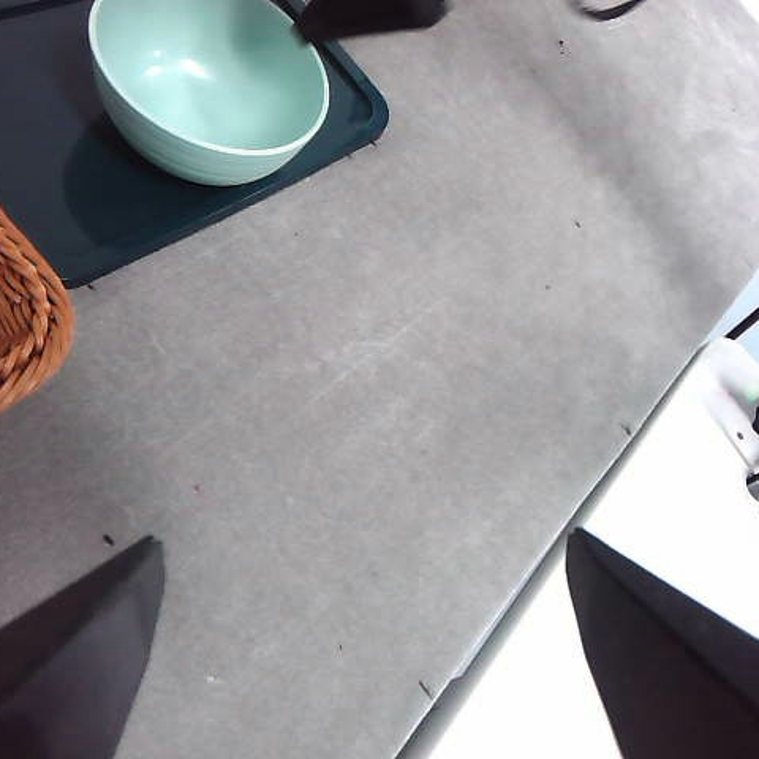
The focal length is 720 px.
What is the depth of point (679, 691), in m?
0.086
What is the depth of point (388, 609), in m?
0.345
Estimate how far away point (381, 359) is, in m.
0.403
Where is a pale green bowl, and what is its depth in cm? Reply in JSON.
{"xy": [209, 86], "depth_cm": 42.2}
